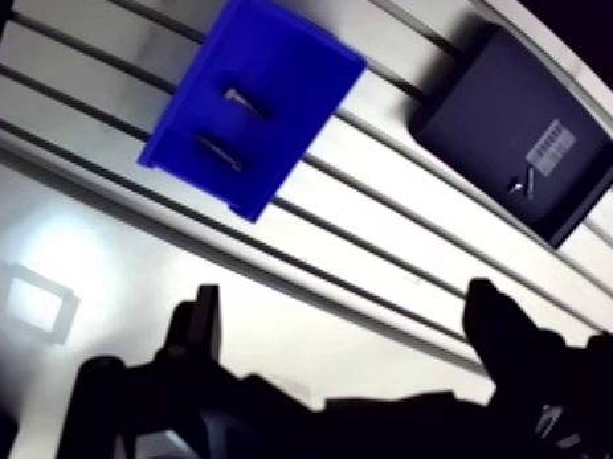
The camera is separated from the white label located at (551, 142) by 44.7cm.
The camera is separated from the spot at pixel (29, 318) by 49.9cm.
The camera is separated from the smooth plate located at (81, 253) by 46.1cm.
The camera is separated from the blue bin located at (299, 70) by 40.2cm.
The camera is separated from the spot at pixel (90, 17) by 36.2cm.
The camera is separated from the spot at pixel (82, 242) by 45.5cm.
